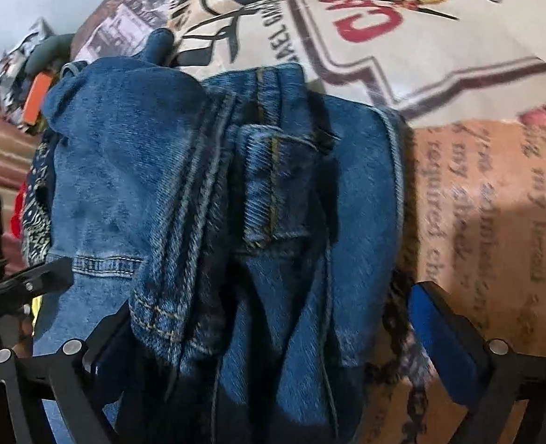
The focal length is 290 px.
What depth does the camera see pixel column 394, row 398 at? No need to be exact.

10 cm

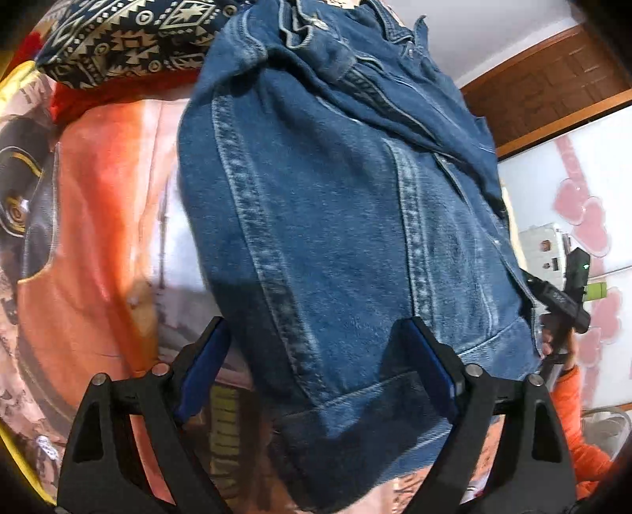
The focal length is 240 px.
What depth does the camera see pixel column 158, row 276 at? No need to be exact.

11 cm

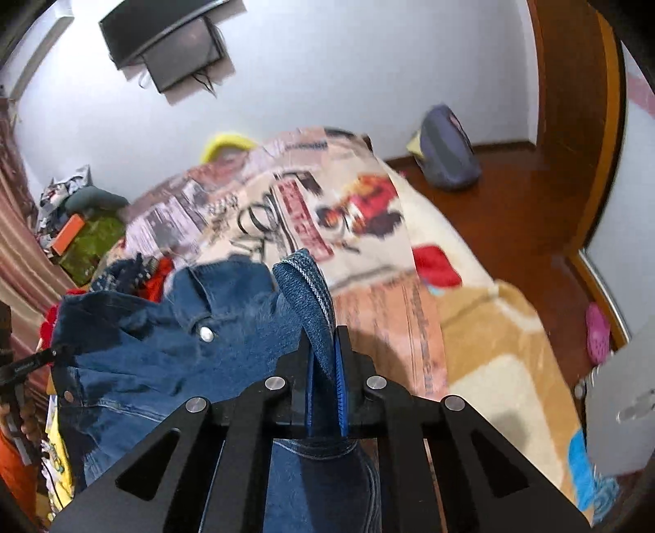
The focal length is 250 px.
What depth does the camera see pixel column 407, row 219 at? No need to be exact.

42 cm

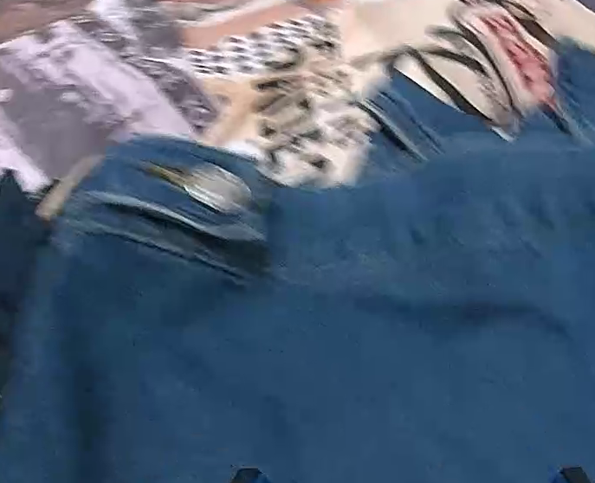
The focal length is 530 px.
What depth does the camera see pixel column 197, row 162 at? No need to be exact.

17 cm

